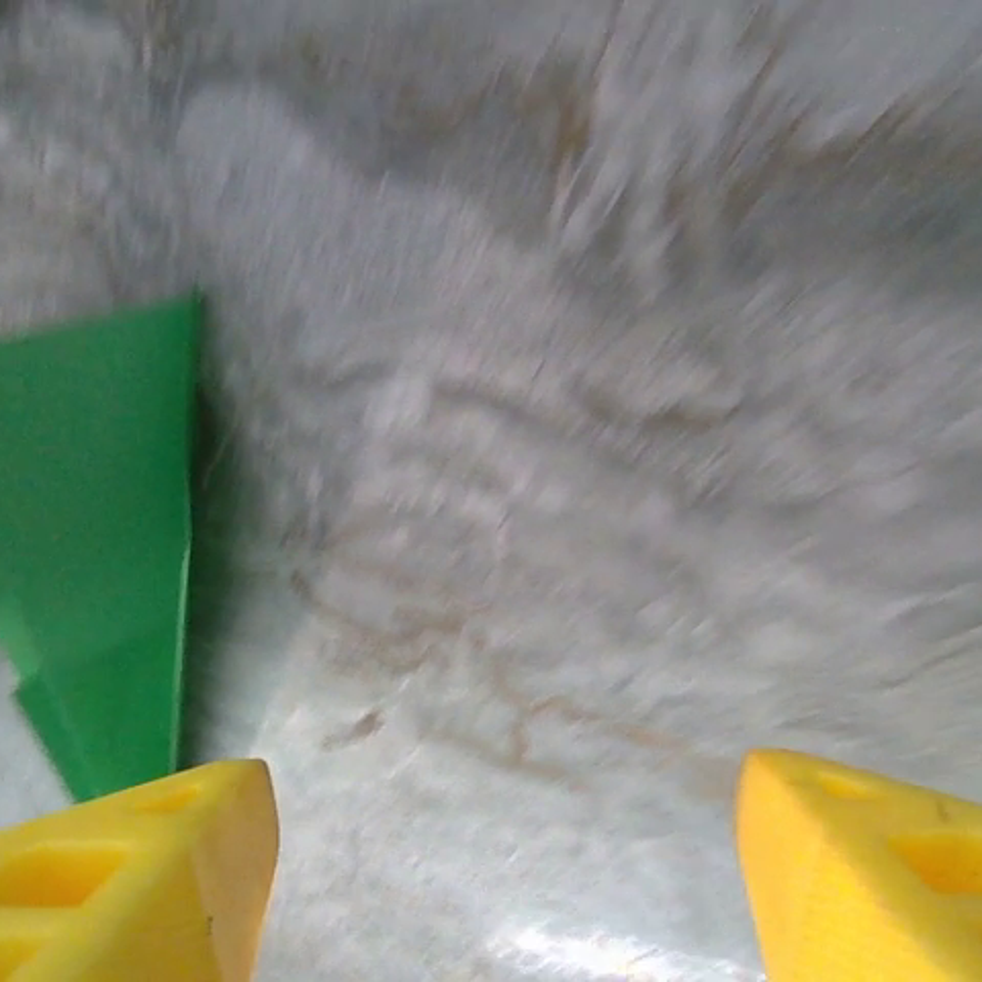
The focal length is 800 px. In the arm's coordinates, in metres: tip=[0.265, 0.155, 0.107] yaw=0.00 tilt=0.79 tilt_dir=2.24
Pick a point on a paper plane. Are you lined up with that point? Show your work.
Paper plane: at (86, 532)
Where the gripper would land if it went straight down: (733, 707)
Offset right in the image ≈ -0.179 m
Offset up in the image ≈ 0.047 m
Image right, in the arm's axes = (cos(yaw), sin(yaw)) = (cos(0.00), sin(0.00)) = (1.000, 0.000)
Image up, in the arm's axes = (-sin(yaw), cos(yaw)) = (0.000, 1.000)
Move = offset right × image right + offset up × image up = -0.179 × (1.000, 0.000) + 0.047 × (0.000, 1.000) = (-0.179, 0.047) m
New position = tip + move = (0.265, 0.155) + (-0.179, 0.047) = (0.086, 0.202) m
Distance to move = √((-0.179)² + 0.047²) = 0.185 m
Lined up (within 0.02 m)? 0.185 ≥ 0.02, so no
